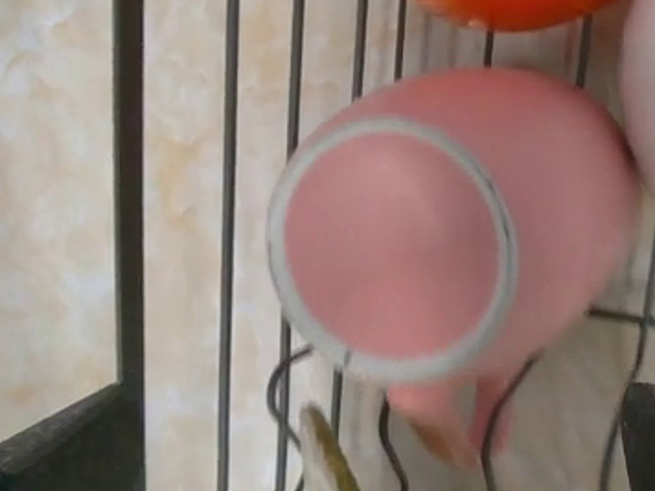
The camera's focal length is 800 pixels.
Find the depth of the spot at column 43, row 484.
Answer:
11 cm from the camera.
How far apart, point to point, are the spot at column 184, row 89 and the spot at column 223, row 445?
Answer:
16 cm
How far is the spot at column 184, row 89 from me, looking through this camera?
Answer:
The camera is 34 cm from the spot at column 184, row 89.
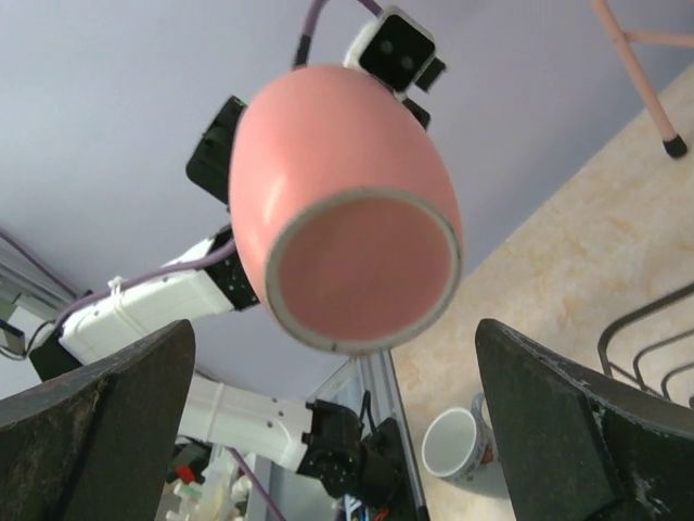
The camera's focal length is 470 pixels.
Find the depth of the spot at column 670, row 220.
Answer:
51 cm from the camera.
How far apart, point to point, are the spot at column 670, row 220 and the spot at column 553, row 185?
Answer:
23 cm
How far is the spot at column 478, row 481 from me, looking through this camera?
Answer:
The camera is 43 cm from the spot at column 478, row 481.
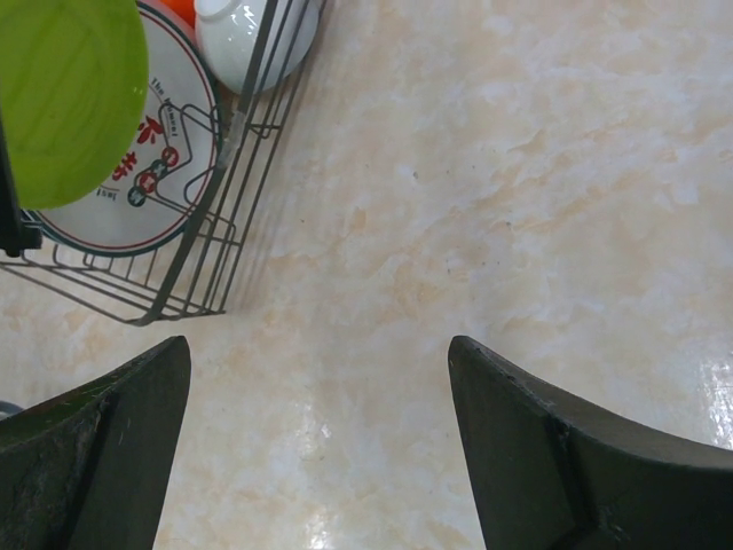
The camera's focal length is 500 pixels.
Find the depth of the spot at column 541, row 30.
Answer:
38 cm from the camera.
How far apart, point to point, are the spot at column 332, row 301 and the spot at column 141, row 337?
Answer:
22 cm
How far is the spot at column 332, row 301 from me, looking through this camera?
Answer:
The camera is 40 cm from the spot at column 332, row 301.
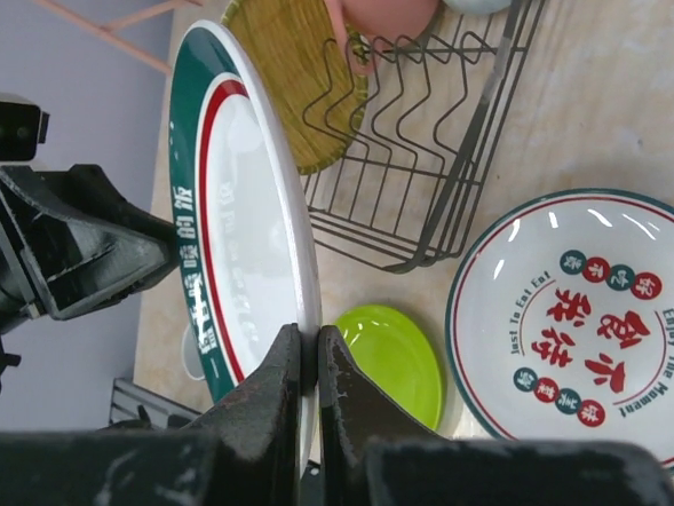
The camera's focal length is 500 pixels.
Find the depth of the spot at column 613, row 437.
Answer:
34 cm from the camera.
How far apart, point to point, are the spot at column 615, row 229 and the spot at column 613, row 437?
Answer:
14 cm
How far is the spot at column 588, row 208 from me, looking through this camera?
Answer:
The camera is 36 cm from the spot at column 588, row 208.
